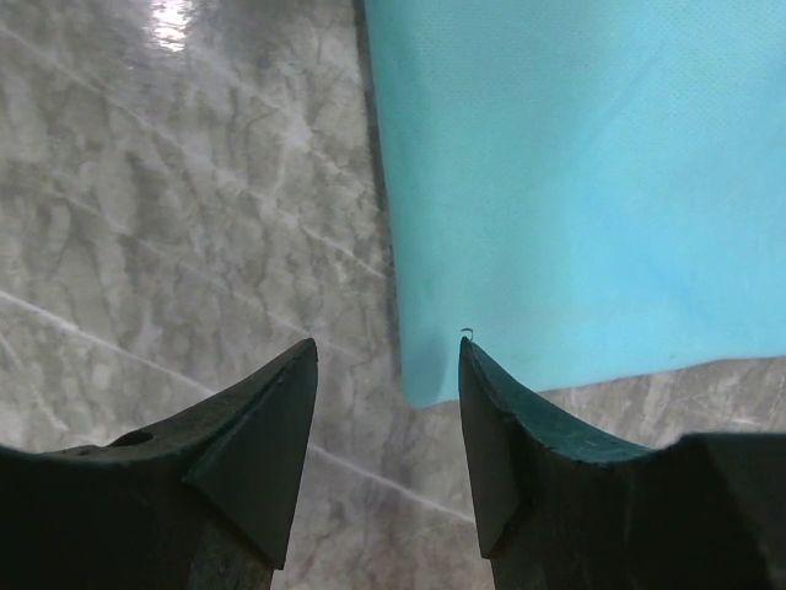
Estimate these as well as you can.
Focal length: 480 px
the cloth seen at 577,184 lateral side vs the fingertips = right
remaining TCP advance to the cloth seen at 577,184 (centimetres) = 6.1
